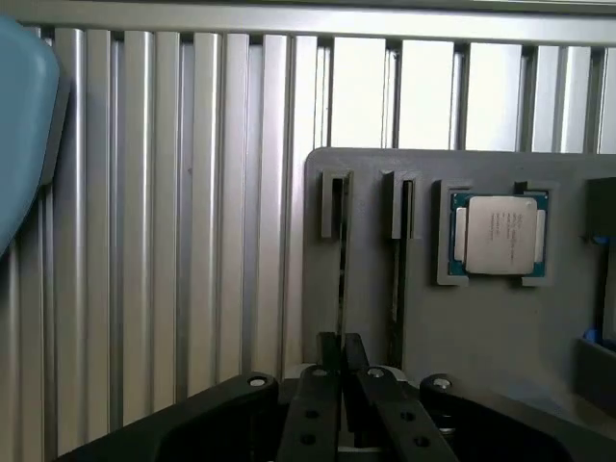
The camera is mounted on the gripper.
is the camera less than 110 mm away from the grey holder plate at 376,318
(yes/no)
No.
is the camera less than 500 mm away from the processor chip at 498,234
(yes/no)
Yes.
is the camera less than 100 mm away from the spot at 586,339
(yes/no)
No.
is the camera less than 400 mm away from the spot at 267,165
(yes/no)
Yes.
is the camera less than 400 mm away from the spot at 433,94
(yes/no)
Yes.
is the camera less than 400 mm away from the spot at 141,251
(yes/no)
Yes.
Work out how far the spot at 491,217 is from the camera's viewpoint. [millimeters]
Roughly 200 mm.
